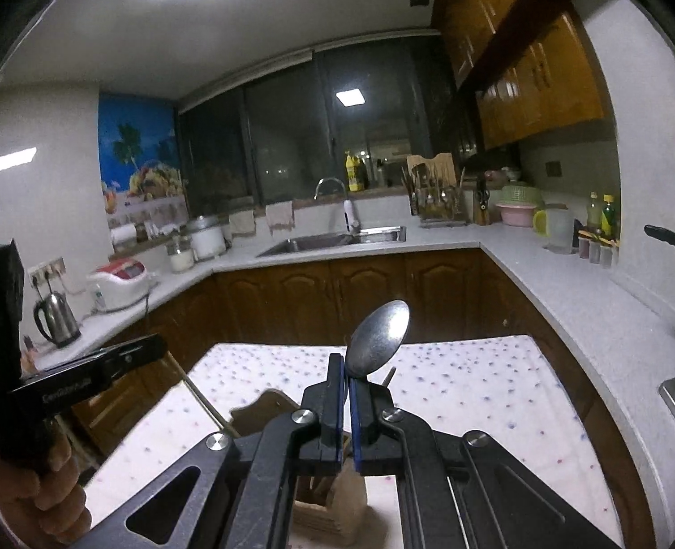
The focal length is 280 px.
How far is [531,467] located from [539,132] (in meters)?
1.126

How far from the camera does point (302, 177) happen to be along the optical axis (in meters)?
1.934

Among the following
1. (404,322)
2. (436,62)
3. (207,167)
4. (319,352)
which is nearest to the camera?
(404,322)

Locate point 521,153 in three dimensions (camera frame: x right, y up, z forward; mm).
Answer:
(1241, 848, 1446)

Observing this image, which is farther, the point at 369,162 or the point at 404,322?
the point at 369,162

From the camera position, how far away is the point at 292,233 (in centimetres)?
189.3

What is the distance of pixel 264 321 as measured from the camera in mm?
1517

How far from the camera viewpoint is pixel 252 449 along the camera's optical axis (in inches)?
2.58

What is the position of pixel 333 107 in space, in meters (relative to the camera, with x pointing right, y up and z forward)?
(-0.037, 1.205, 1.734)

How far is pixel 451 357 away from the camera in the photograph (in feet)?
1.618

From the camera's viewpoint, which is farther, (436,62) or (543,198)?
(436,62)

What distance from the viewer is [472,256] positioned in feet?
3.732

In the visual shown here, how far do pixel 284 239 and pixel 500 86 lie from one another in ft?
5.498

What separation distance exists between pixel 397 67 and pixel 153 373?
7.729 ft

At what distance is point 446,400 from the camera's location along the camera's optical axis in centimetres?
38.7

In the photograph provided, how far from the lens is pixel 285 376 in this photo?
52.6 centimetres

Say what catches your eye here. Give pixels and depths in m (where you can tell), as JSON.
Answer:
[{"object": "kettle", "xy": [57, 318]}, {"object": "dull metal spoon", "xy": [379, 339], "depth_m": 0.106}]

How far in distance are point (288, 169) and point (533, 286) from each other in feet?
5.940
